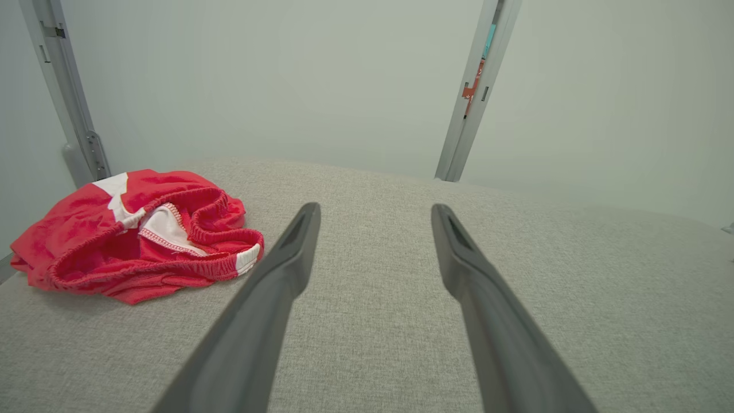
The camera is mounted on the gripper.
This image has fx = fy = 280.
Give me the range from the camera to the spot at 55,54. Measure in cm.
61.0 cm.
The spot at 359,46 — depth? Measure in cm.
64.0 cm.
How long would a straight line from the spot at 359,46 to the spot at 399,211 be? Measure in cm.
46.3 cm.
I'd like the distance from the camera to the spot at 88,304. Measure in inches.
8.0 in.
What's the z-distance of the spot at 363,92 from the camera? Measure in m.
0.690 m.
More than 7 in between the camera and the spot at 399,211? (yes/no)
Yes.
